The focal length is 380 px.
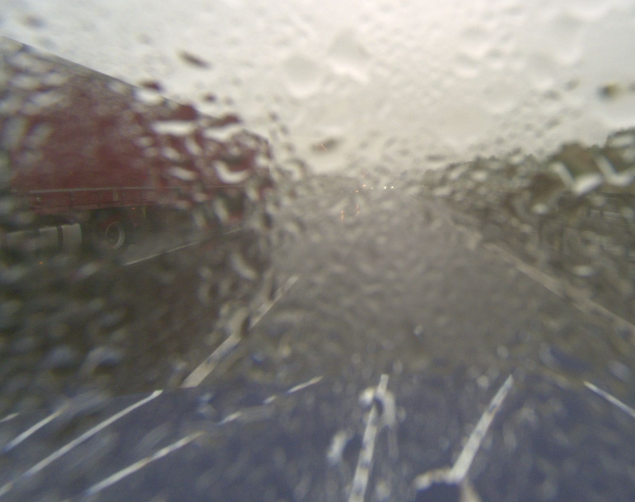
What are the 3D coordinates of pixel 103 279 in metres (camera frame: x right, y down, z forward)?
(-3.77, 0.41, 7.98)

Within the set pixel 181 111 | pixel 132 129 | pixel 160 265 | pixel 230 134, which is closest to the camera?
pixel 160 265

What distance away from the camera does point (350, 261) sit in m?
8.07

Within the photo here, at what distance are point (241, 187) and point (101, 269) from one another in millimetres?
8430

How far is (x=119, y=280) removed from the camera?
7915mm

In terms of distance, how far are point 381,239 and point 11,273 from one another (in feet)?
23.6

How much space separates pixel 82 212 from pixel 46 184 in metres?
0.97

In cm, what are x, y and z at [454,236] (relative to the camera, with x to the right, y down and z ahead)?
(410, -41, 1068)

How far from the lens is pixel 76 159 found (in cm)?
807

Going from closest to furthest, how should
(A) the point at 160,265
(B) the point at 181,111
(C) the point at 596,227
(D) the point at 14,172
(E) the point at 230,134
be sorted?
(C) the point at 596,227 < (D) the point at 14,172 < (A) the point at 160,265 < (B) the point at 181,111 < (E) the point at 230,134

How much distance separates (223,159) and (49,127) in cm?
728

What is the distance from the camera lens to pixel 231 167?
599 inches

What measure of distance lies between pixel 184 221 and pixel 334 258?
5.49 metres

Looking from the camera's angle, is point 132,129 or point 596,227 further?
point 132,129

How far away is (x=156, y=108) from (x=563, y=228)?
10.6 meters

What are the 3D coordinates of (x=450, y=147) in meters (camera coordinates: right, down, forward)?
(1.11, -0.84, 2.90)

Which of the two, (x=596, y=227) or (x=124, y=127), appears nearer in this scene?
(x=596, y=227)

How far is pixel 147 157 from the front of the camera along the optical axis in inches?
401

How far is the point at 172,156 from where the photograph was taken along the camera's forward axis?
1117 cm

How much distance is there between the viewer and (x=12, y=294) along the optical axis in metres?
7.18

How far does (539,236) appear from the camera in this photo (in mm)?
9960

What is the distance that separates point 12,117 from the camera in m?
6.91
